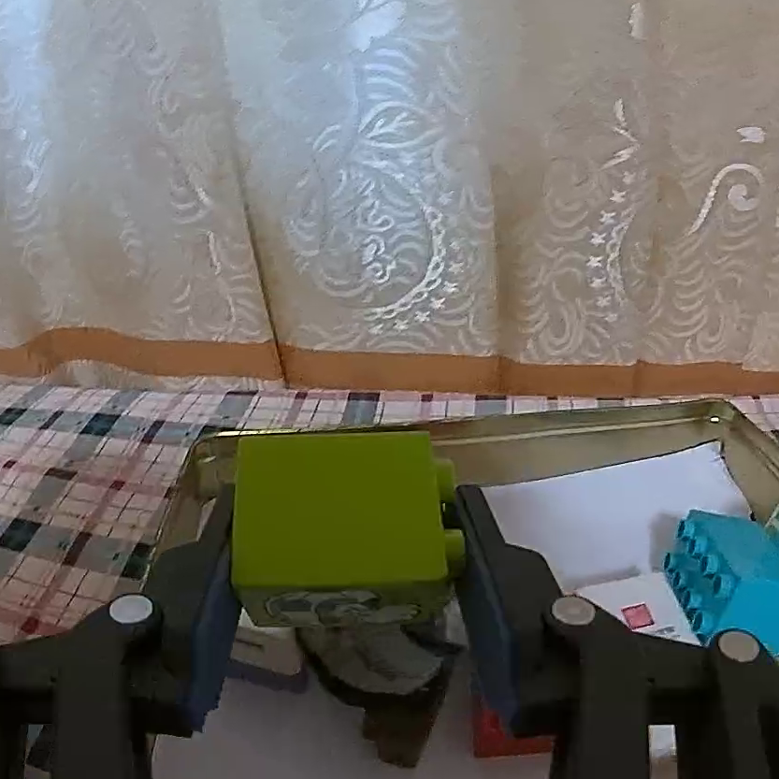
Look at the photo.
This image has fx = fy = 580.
The distance from the camera to the lime-green brick is 10 centimetres.
The real width of the lime-green brick is roughly 4 centimetres.
